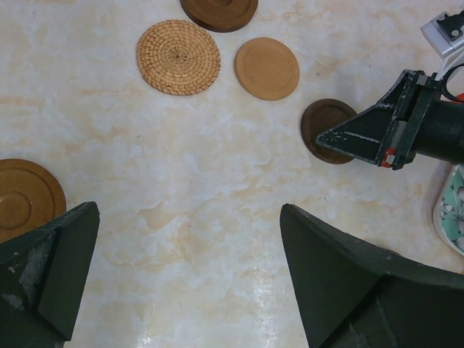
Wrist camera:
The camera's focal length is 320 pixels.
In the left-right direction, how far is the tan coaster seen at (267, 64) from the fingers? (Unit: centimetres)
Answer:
Around 10.6cm to the right.
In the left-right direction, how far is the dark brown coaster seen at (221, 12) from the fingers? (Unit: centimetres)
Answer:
Around 4.6cm to the right.
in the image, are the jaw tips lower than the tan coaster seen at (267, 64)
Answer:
Yes.
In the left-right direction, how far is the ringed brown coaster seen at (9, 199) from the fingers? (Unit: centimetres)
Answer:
Around 18.6cm to the left.
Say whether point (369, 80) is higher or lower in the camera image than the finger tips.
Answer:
Point (369, 80) is higher in the camera image.
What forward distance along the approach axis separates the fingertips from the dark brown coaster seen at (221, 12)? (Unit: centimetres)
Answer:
35.6cm along the approach axis.
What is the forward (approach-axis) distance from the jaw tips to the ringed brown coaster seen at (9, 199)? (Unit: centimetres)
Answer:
The ringed brown coaster seen at (9, 199) is 11.0cm ahead.
